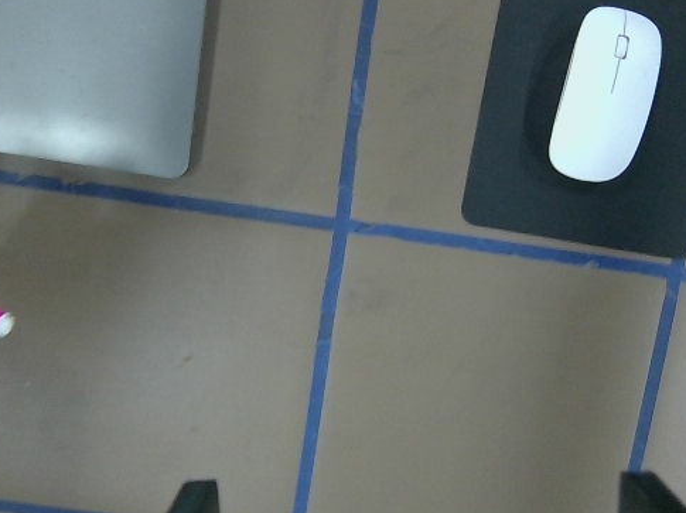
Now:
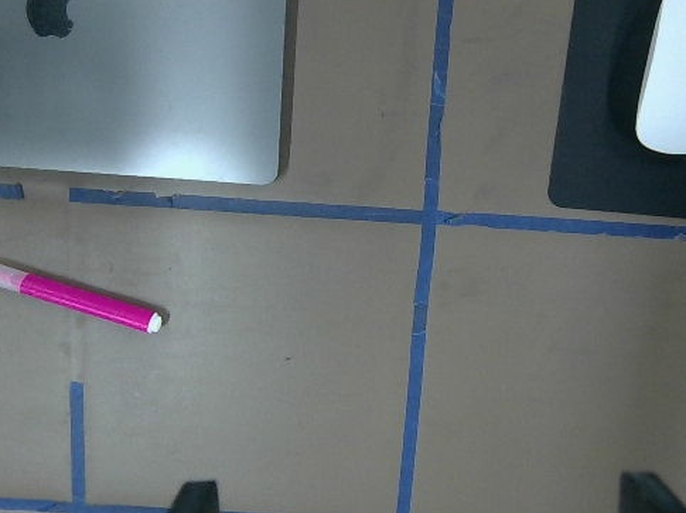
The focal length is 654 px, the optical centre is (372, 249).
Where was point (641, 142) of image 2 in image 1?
[554, 166]
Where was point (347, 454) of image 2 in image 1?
[242, 463]
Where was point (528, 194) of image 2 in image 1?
[441, 209]
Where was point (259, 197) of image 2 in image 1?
[168, 191]
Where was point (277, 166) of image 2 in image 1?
[188, 161]
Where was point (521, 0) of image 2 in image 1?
[444, 16]
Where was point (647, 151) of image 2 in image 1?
[559, 176]
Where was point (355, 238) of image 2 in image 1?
[264, 240]
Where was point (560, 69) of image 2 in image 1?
[479, 88]
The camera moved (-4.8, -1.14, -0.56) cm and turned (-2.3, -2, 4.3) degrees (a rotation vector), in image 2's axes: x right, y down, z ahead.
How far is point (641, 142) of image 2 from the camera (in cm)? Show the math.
In image 1: (554, 166)
Lens distortion: small
With the camera's turn undone = (554, 166) rotated by (2.3, 2, -4.3) degrees = (572, 124)
Parallax in x = 572 - 641 = -69 px
Pixels from centre = 572 - 372 = 200 px
Depth = (focal length * move right - pixels from centre * move ahead) / parallax = (654 * (-4.8) - 200 * (-0.56)) / (-69) = (-3139.2 - (-112)) / (-69) = -3027.2 / (-69) = 43.9 cm
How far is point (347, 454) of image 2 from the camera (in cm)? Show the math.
In image 1: (242, 463)
Lens distortion: small
With the camera's turn undone = (242, 463) rotated by (2.3, 2, -4.3) degrees = (282, 441)
Parallax in x = 282 - 347 = -65 px
Pixels from centre = 282 - 372 = -90 px
Depth = (focal length * move right - pixels from centre * move ahead) / parallax = (654 * (-4.8) - (-90) * (-0.56)) / (-65) = (-3139.2 - 50.4) / (-65) = -3189.6 / (-65) = 49.1 cm
